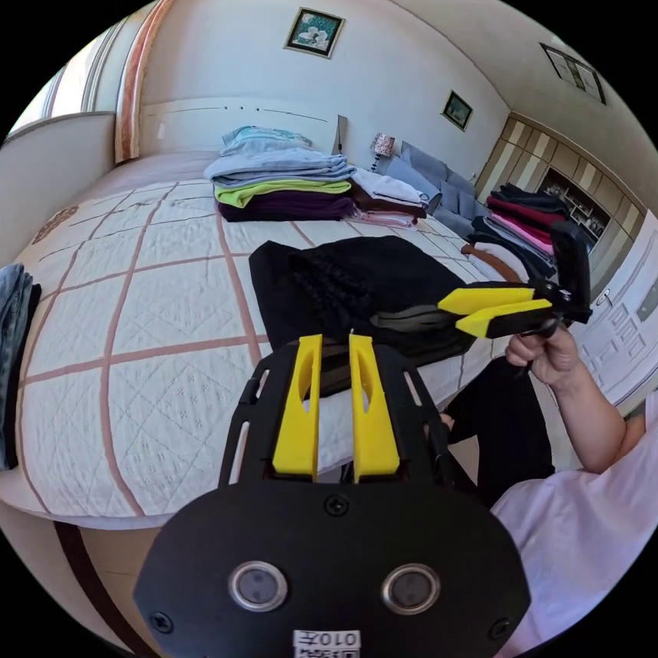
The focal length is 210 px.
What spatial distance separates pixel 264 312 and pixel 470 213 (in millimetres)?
5179

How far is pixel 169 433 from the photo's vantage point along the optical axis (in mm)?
220

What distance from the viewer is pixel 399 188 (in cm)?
88.5

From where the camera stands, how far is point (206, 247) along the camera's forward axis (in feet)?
1.605

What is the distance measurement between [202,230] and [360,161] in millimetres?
3358

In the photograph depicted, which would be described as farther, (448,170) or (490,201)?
(448,170)

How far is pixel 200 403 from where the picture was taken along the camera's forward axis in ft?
0.842

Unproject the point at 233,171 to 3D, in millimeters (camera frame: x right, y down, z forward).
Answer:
(-284, -477, 506)

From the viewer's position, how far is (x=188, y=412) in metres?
0.244

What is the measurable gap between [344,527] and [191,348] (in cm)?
34.3

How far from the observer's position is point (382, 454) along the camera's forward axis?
6.3 cm

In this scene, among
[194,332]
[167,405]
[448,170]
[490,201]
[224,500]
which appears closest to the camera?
[224,500]

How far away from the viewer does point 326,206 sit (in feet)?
2.505

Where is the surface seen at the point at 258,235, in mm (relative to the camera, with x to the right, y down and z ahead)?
(-208, -281, 588)

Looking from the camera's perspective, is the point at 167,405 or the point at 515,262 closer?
the point at 167,405

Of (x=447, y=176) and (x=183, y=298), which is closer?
(x=183, y=298)

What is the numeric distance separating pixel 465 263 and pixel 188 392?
1.275 metres

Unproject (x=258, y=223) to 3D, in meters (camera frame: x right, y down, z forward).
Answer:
(-0.229, -0.346, 0.636)

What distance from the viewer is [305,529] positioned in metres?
0.038

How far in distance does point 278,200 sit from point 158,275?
46.0cm

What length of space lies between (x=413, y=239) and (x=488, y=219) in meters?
0.462

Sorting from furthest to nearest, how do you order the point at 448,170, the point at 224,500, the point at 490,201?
the point at 448,170 → the point at 490,201 → the point at 224,500

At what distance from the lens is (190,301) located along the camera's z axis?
359 millimetres
